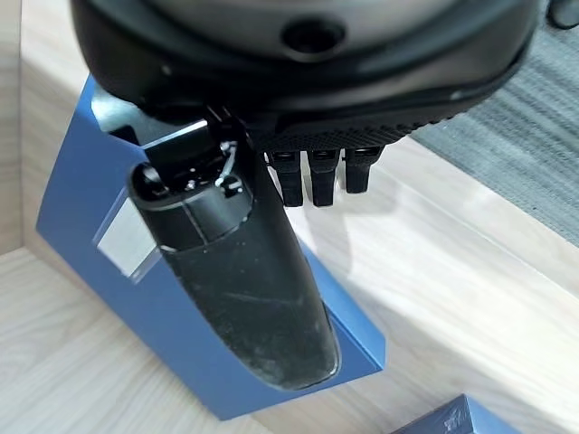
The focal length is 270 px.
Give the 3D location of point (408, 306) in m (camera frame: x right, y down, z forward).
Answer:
(0.100, 0.067, 0.226)

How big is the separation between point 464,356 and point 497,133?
0.738m

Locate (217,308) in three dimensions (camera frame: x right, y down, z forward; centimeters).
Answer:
(-1.8, 2.1, 6.8)

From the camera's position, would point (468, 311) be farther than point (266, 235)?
Yes

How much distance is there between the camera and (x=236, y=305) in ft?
0.222

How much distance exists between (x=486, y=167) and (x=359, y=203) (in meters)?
0.753

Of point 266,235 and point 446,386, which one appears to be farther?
point 446,386

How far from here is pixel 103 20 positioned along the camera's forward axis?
4.0cm

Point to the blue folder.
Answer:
[163, 353]

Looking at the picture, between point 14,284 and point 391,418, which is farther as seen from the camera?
point 14,284

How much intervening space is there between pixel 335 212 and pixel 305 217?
0.025 metres

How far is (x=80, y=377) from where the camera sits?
322 millimetres

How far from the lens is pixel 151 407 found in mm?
334

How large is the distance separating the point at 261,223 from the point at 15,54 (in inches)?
14.42

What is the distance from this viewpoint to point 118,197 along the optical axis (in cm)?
21.9

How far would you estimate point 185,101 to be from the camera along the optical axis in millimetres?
51

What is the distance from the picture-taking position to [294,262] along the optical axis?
2.83 inches

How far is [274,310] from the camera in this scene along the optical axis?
71mm
